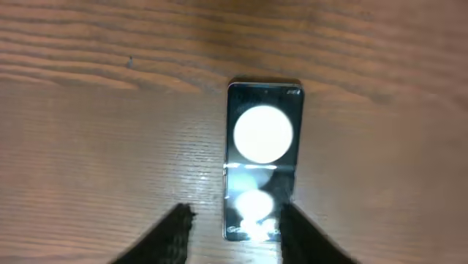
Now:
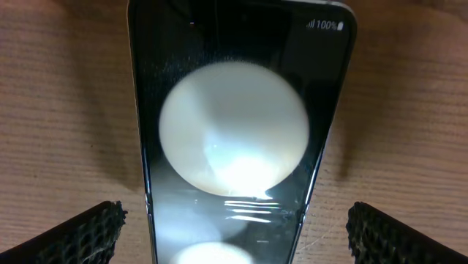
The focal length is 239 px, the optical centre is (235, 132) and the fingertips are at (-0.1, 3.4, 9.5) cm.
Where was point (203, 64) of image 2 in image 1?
[252, 107]
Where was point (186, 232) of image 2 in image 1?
[242, 184]
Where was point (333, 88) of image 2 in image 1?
[299, 113]
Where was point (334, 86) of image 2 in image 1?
[299, 113]
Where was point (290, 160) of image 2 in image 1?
[286, 145]
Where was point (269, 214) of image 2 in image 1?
[279, 172]
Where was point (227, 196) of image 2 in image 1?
[261, 163]
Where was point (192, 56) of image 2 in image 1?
[248, 104]
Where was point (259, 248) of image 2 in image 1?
[276, 192]
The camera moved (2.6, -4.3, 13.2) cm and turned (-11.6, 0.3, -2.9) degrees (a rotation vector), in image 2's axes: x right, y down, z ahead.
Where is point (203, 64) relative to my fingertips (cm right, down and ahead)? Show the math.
Same point in image 1: (252, 107)
Lens distortion: small
Without the rotation = (252, 107) rotated by (11.6, -0.3, 2.9) degrees = (254, 57)
Parallax in x = 254 - 203 = 51 px
Pixels from centre = 254 - 235 = 19 px
Depth = (focal length * move right - pixels from centre * move ahead) / parallax = (239 * 2.6 - 19 * 13.2) / 51 = (621.4 - 250.8) / 51 = 370.6 / 51 = 7.3 cm
Right of the camera = (x - centre x) * depth / focal length = (203 - 235) * 7.3 / 239 = -1.0 cm
Down from the camera = (y - centre y) * depth / focal length = (64 - 132) * 7.3 / 239 = -2.1 cm
Offset = (right, down, depth) - fingertips = (-1.0, -2.1, 7.3) - (-0.1, 3.4, 9.5) = (-0.9, -5.5, -2.2) cm
Between the fingers? no
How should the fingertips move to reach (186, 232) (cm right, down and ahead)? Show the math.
Same point in image 1: (242, 184)
Lens distortion: small
Without the rotation = (242, 184) rotated by (11.6, -0.3, 2.9) degrees = (239, 135)
Parallax in y = 135 - 232 = -97 px
Pixels from centre = 135 - 132 = 3 px
Depth = (focal length * move down - pixels from centre * move ahead) / parallax = (239 * (-4.3) - 3 * 13.2) / (-97) = (-1027.7 - 39.6) / (-97) = -1067.3 / (-97) = 11.0 cm
Right of the camera = (x - centre x) * depth / focal length = (186 - 235) * 11.0 / 239 = -2.3 cm
Down from the camera = (y - centre y) * depth / focal length = (232 - 132) * 11.0 / 239 = 4.6 cm
Offset = (right, down, depth) - fingertips = (-2.3, 4.6, 11.0) - (-0.1, 3.4, 9.5) = (-2.2, 1.2, 1.5) cm
Between the fingers? no
